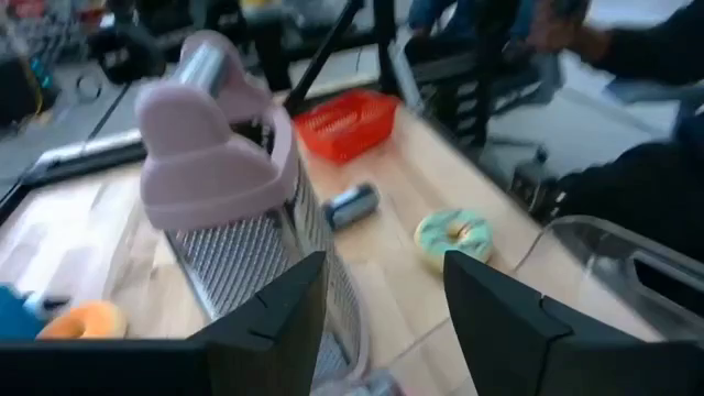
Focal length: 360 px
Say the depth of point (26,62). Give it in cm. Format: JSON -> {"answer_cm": 351.5}
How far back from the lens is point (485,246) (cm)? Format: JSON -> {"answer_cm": 35.7}
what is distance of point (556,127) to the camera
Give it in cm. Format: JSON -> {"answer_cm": 204.2}
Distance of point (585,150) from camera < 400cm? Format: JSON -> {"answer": true}
